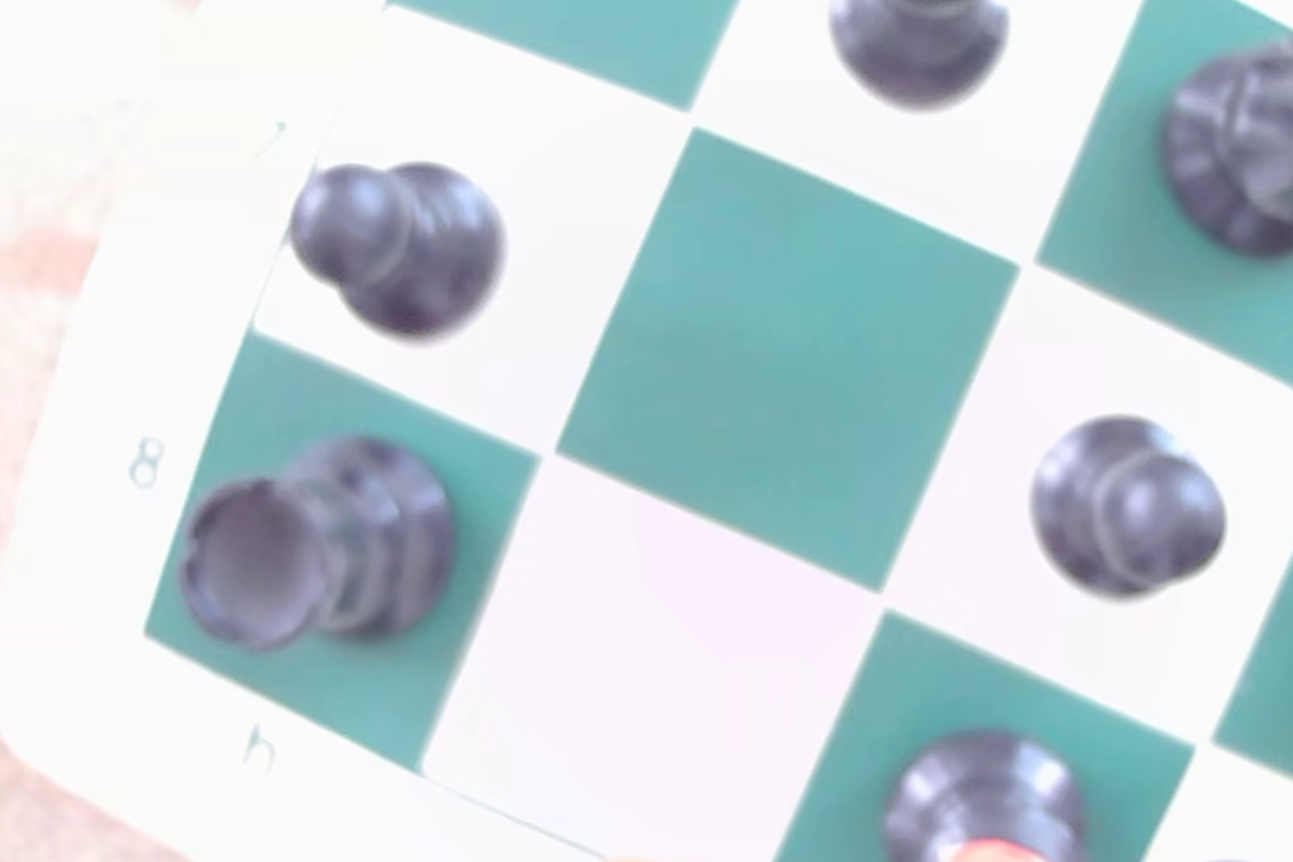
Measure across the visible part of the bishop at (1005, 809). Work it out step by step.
Physical size: about 2.0 cm
Opposite edges: (882, 834), (1078, 795)
Apparent size = sqrt((1078 - 882)^2 + (834 - 795)^2) = 200 px
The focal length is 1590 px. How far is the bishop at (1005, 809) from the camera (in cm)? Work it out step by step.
Distance from the camera = focal length * physical size / apparent size = 1590 * 2.0 / 200 = 15.9 cm
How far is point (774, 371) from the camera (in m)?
0.159
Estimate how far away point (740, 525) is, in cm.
16.1
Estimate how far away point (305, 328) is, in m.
0.160
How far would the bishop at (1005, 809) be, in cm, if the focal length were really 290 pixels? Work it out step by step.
Distance from the camera = focal length * physical size / apparent size = 290 * 2.0 / 200 = 2.9 cm
